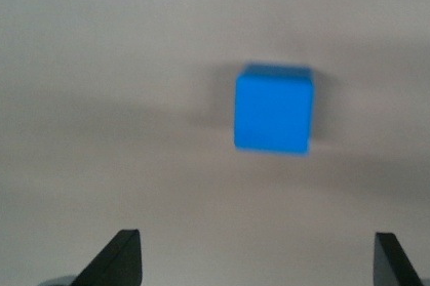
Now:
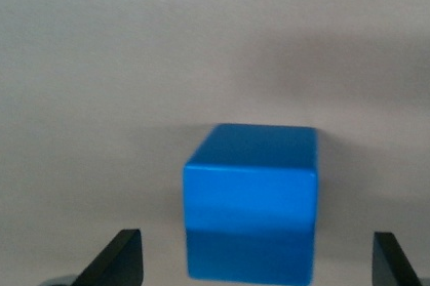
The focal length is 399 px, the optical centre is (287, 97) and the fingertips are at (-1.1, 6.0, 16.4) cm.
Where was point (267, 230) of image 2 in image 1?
[283, 122]
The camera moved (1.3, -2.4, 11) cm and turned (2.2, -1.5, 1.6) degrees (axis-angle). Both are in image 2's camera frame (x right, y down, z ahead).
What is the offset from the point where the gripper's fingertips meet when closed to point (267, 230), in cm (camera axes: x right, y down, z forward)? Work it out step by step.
Same point in image 1: (283, 122)
Lens distortion: small
Without the rotation = (283, 122) rotated by (-2.2, 1.5, -1.6) degrees = (294, 137)
Shift in y = 137 - 230 = -93 px
Pixels from centre = 137 - 97 = 40 px
Depth = (focal length * move down - pixels from centre * move ahead) / shift = (399 * (-2.4) - 40 * 11) / (-93) = (-957.6 - 440) / (-93) = -1397.6 / (-93) = 15.0 cm
Right of the camera = (x - centre x) * depth / focal length = (267 - 287) * 15.0 / 399 = -0.8 cm
Down from the camera = (y - centre y) * depth / focal length = (230 - 97) * 15.0 / 399 = 5.0 cm
From the fingertips = (right, down, depth) - fingertips = (-0.8, 5.0, 15.0) - (-1.1, 6.0, 16.4) = (0.3, -1.0, -1.4) cm
If I closed now, would that point be between the fingertips? maybe
